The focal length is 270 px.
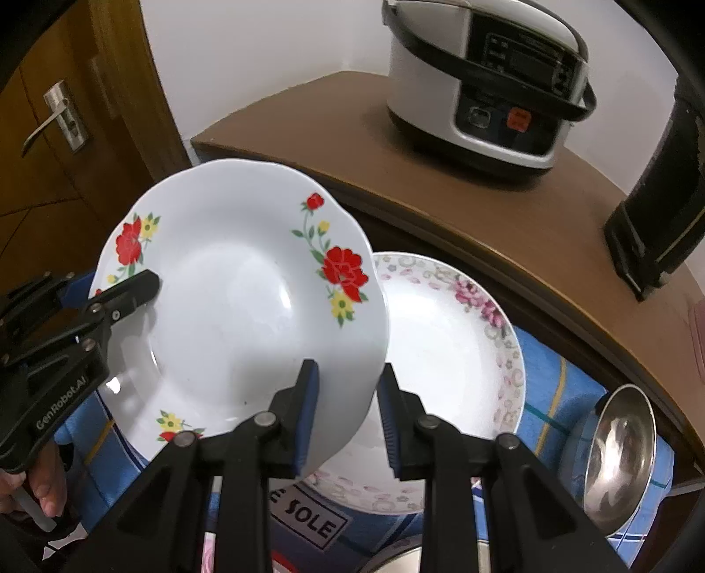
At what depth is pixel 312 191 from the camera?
0.375 feet

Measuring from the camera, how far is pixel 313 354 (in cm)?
12.1

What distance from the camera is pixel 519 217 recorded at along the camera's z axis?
0.178 meters

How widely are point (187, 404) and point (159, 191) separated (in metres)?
0.112

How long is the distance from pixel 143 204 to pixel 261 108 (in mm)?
296

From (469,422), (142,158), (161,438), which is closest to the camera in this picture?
(161,438)

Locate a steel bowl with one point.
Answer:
[621,454]

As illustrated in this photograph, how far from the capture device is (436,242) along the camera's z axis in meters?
0.183

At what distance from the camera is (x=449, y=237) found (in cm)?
17.6

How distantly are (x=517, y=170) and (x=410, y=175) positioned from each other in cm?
10.0

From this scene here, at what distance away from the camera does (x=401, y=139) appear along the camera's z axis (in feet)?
0.767

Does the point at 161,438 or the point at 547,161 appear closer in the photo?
the point at 161,438

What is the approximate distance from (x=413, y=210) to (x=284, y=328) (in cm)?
12.3

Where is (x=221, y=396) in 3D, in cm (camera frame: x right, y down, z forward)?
(-6.0, 5.0, 12.3)

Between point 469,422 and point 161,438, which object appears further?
point 469,422

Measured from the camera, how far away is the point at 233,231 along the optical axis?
0.129m

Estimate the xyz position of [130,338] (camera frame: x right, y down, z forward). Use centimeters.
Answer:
(-11.4, 2.1, 11.3)

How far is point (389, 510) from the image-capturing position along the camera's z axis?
0.330 feet
